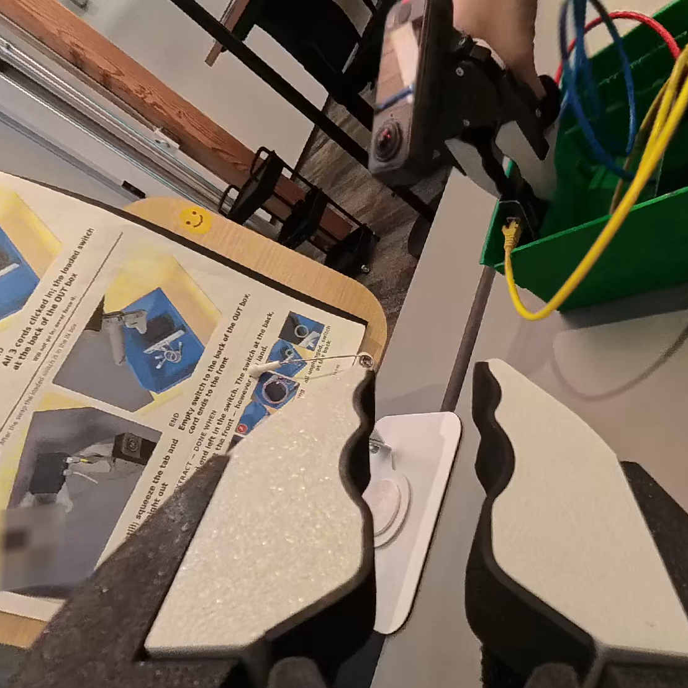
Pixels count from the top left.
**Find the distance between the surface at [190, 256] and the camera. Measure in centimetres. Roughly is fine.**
44 centimetres

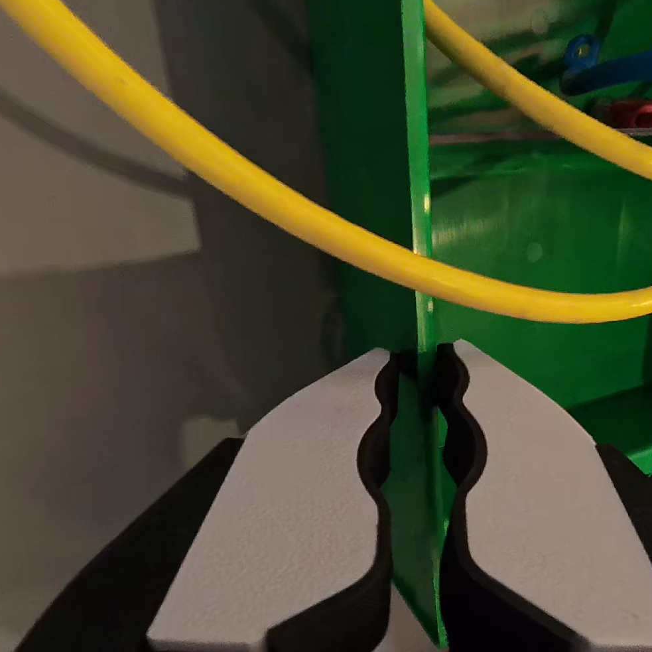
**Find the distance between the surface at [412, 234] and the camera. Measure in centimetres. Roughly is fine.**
12 centimetres

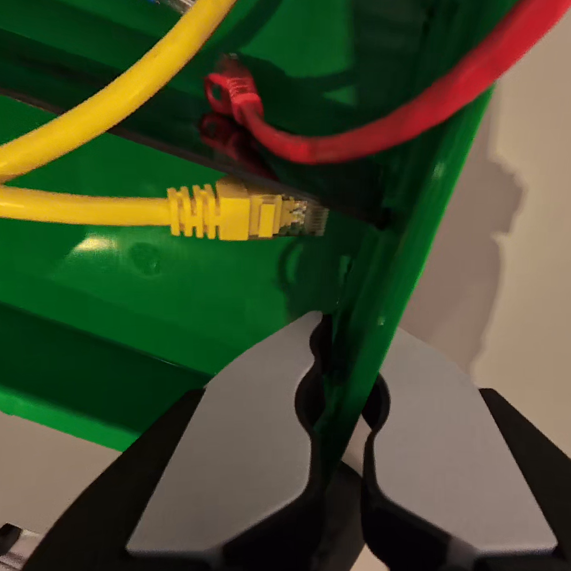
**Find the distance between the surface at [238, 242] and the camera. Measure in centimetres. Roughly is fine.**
19 centimetres

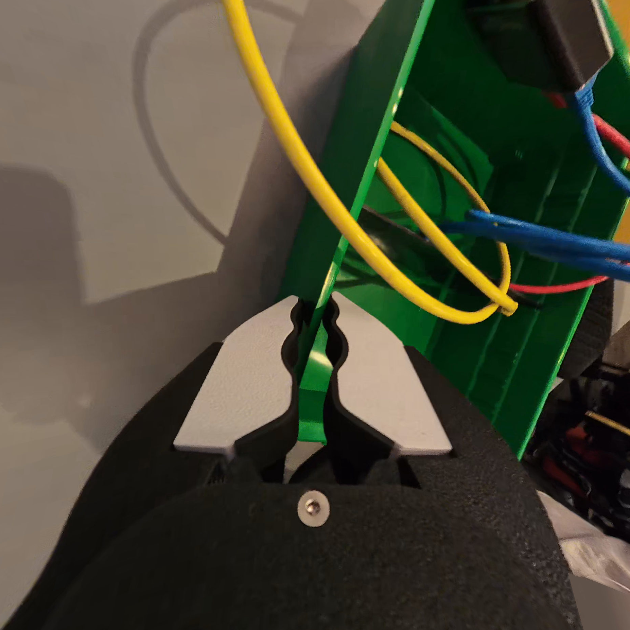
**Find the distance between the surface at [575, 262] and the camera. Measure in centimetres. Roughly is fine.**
13 centimetres

